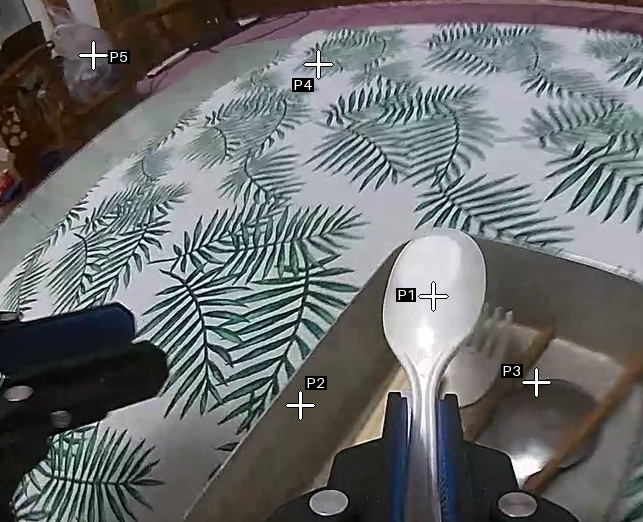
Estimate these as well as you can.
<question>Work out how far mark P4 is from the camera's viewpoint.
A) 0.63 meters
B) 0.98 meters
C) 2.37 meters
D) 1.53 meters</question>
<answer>A</answer>
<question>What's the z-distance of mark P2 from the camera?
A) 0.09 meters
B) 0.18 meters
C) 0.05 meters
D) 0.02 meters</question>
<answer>B</answer>
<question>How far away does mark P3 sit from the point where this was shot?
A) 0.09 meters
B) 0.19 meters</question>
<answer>B</answer>
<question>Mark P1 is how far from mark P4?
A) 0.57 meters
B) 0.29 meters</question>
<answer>A</answer>
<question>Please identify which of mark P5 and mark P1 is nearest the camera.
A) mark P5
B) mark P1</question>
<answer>B</answer>
